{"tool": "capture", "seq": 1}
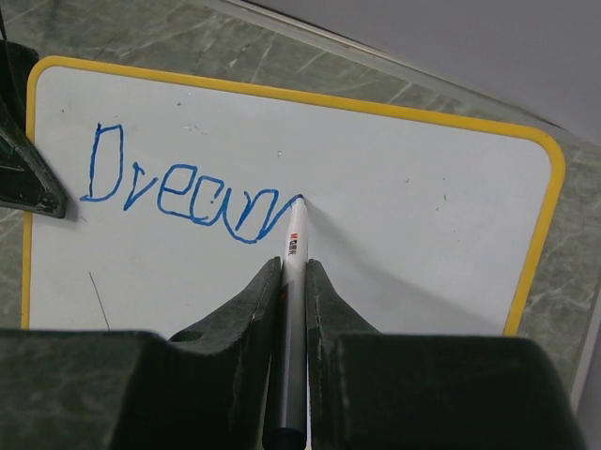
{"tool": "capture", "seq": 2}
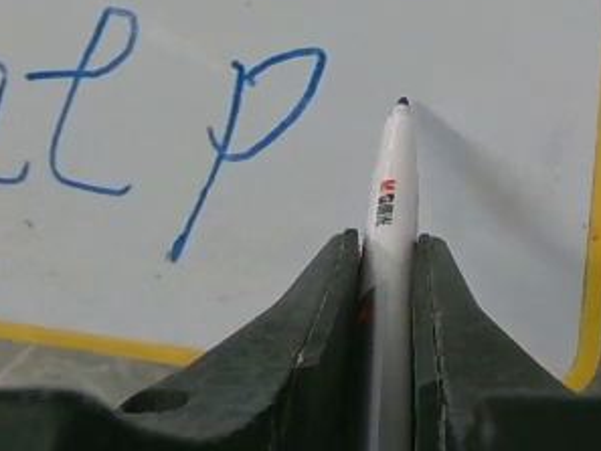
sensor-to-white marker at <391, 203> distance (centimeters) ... 15
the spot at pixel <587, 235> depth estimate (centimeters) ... 20
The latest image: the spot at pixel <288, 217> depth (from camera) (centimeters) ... 23
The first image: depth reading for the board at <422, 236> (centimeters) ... 18
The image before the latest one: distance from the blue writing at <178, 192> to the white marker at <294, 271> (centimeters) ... 10
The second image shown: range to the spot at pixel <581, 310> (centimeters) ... 21
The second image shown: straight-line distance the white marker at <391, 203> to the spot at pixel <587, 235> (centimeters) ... 8
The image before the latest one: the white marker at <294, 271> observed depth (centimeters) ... 13
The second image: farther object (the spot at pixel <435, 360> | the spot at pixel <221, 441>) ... spot at pixel <435, 360>
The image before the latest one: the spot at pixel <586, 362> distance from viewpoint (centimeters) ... 43
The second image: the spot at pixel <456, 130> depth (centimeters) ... 21
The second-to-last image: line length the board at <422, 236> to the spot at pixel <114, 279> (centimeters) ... 18
